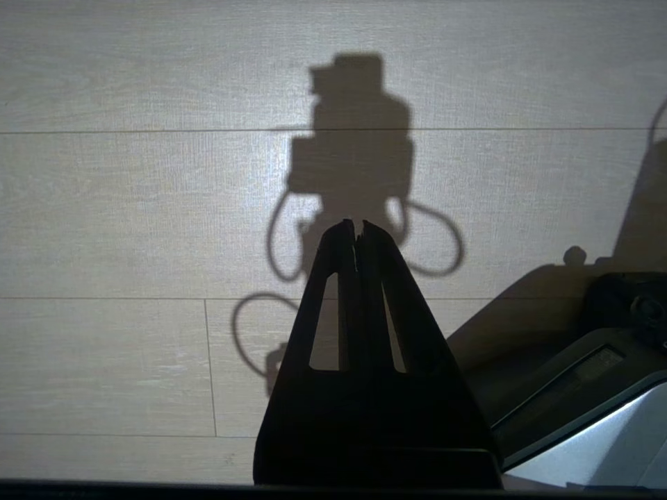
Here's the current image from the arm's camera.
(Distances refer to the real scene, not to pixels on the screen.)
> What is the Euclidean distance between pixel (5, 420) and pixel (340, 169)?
~0.562 meters
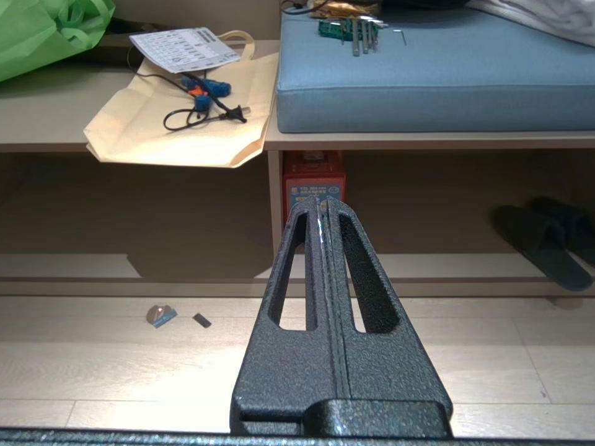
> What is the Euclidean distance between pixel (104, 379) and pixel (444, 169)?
~1.027 meters
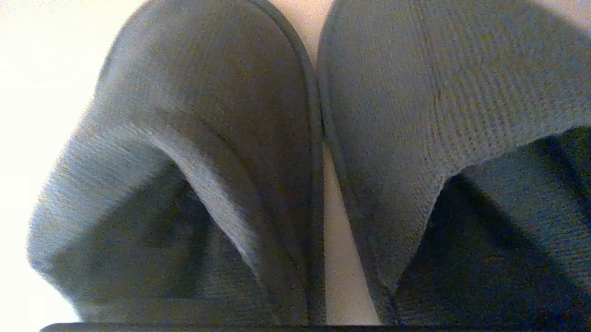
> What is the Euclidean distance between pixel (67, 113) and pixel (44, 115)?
~0.013 meters
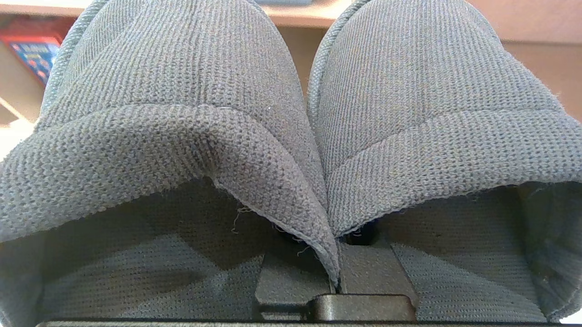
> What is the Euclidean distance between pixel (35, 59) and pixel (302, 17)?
~0.705 meters
